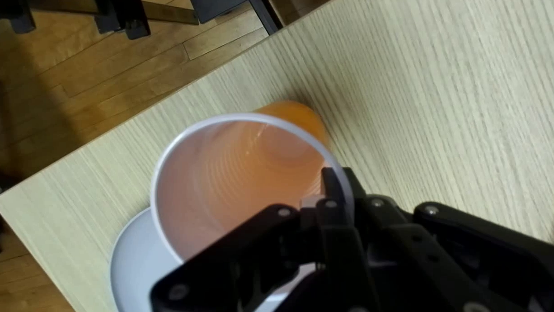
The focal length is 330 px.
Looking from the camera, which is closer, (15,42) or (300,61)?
(300,61)

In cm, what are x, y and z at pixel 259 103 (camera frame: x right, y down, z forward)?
(-1.4, -4.2, 26.4)

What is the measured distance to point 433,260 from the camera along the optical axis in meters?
0.088

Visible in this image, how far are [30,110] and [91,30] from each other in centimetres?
44.7

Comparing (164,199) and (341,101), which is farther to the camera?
(341,101)

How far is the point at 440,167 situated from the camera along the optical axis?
0.818 feet

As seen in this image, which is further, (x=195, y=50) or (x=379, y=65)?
(x=195, y=50)

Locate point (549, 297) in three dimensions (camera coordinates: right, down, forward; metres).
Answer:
(0.073, 0.038, 0.088)

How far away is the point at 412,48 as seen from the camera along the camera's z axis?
225mm

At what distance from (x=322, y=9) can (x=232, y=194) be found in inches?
5.57

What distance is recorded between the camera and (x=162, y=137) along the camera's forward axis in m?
0.296

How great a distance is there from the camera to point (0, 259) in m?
1.636

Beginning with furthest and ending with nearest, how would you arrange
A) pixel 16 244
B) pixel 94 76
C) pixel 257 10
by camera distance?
1. pixel 16 244
2. pixel 94 76
3. pixel 257 10

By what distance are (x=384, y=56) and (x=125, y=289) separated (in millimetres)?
357

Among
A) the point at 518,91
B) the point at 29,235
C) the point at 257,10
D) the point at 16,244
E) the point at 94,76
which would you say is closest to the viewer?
the point at 518,91

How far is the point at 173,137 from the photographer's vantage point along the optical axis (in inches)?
11.59

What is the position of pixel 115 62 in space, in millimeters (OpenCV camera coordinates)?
(-537, -311, 1098)

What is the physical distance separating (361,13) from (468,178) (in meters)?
0.145

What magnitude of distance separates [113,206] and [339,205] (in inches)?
11.41

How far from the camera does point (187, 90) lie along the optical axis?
0.902ft

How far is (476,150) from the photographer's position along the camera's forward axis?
0.239m

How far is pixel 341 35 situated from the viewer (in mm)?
233

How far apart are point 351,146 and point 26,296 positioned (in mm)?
2087
